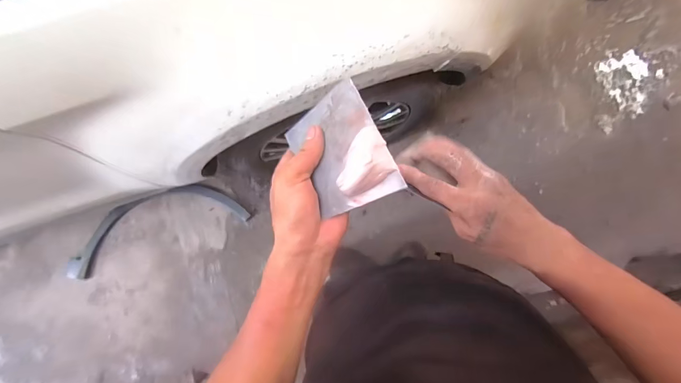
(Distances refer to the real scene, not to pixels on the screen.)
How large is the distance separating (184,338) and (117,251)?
463 millimetres

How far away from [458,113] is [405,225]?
51.3 cm

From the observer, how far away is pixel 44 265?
144.9 cm

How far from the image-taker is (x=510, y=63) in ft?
4.412

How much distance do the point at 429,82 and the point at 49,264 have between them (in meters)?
1.683

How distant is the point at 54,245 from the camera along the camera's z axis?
4.700 feet

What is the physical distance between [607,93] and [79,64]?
1.634 m

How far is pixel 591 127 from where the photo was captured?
1.292 metres

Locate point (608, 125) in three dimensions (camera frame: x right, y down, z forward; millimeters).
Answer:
(1020, -251, 1298)

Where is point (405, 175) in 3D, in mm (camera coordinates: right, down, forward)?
(72, -18, 375)

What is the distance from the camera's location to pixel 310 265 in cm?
32.3

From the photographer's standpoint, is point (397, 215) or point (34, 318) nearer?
point (397, 215)

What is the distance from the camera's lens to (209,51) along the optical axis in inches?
21.27

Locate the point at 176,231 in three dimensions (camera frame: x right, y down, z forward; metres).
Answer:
(-0.688, 0.167, 1.425)

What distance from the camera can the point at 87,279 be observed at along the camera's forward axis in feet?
4.709

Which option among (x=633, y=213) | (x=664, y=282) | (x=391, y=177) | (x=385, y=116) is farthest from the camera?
(x=664, y=282)

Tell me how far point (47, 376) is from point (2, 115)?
1.449 meters

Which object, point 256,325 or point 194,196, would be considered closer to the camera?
point 256,325

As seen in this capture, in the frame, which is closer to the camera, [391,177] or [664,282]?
[391,177]

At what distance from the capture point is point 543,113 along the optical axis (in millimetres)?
1316

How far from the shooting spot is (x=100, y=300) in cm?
139.5

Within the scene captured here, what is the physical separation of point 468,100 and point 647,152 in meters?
0.678

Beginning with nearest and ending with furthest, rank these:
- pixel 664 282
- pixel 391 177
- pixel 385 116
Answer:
1. pixel 391 177
2. pixel 385 116
3. pixel 664 282
